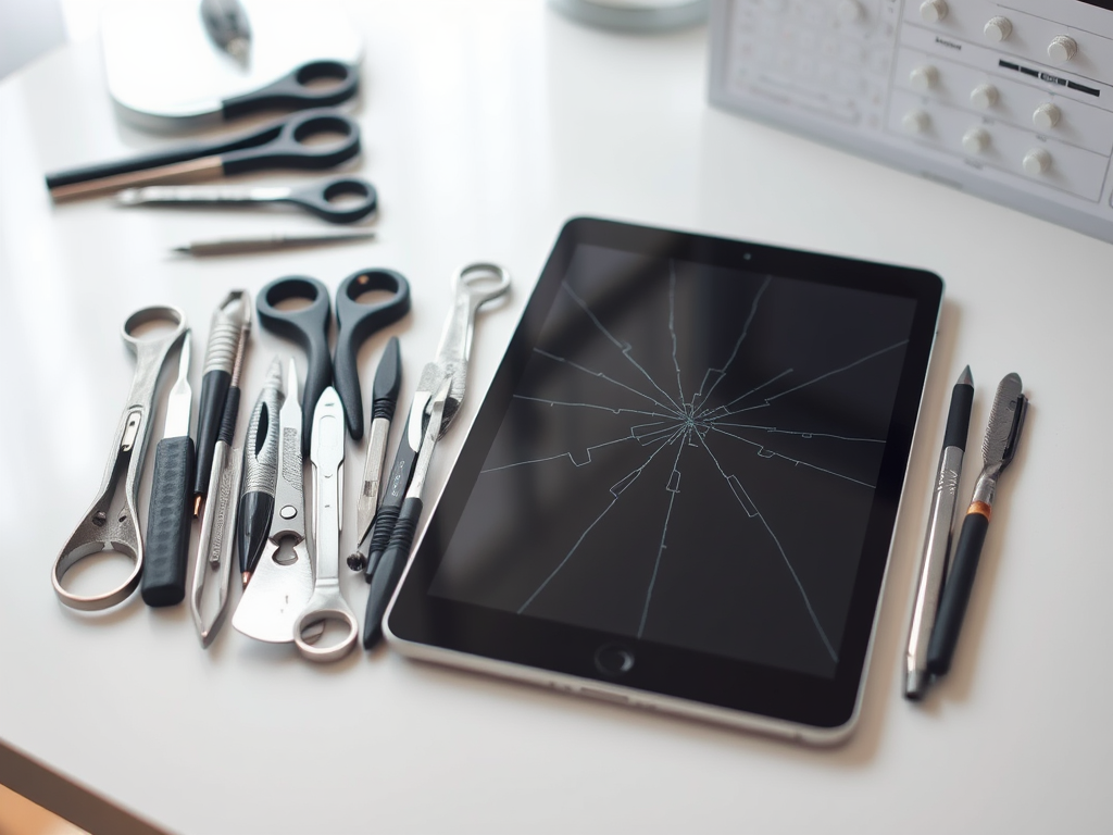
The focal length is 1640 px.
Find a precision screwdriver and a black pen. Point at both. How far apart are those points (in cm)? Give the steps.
Precision screwdriver: pixel (172, 498), depth: about 54.8 cm
Black pen: pixel (938, 536), depth: about 52.9 cm
Offset in the image plane: about 25.2 cm
Depth offset = 54.8 - 52.9 = 1.9 cm
Straight-line distance = sqrt(offset in the image plane^2 + depth offset^2) = sqrt(25.2^2 + 1.9^2) = 25.3 cm
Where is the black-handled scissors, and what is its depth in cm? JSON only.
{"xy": [222, 157], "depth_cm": 69.2}
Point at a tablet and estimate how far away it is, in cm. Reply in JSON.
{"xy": [684, 481], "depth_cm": 54.8}
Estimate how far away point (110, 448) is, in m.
0.578
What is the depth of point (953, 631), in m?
0.506
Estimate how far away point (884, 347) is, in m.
0.587
